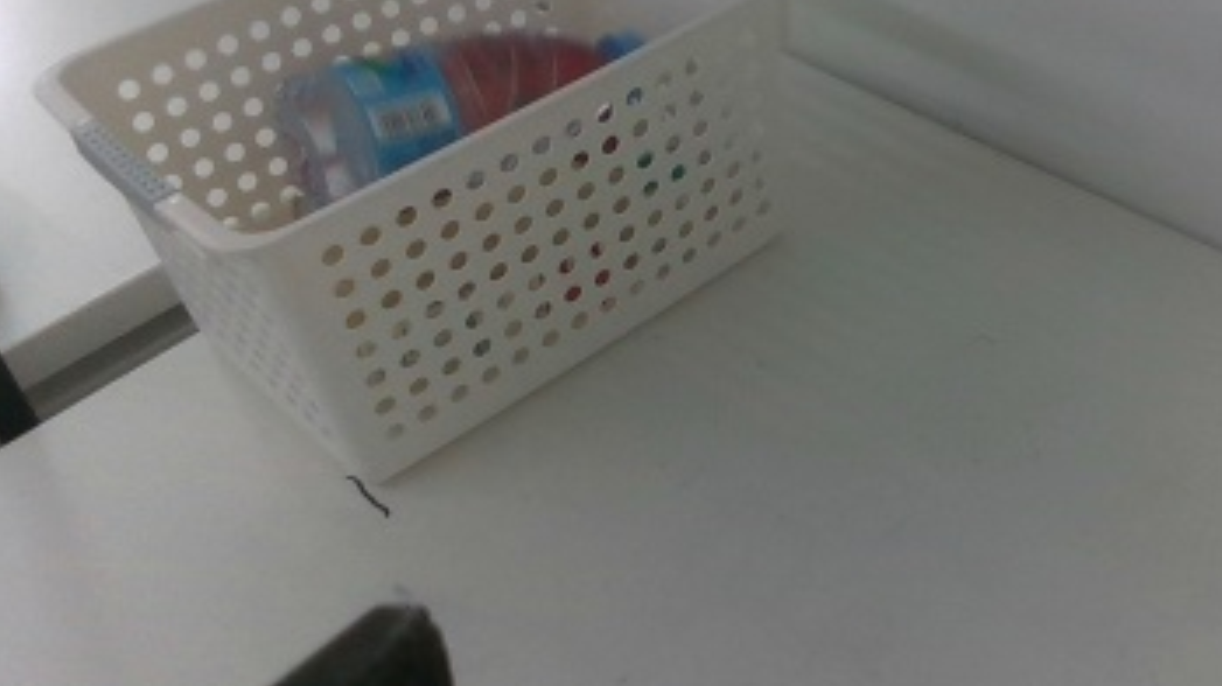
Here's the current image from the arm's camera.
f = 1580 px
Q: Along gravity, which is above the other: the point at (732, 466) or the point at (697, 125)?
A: point at (697, 125)
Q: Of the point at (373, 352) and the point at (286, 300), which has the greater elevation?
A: point at (286, 300)
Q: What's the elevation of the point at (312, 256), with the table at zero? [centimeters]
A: 12.8
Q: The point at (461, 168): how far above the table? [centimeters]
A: 13.1
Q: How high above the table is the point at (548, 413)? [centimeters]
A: 0.0
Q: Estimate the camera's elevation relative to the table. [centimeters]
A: 46.6
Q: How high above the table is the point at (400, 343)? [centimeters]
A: 6.7
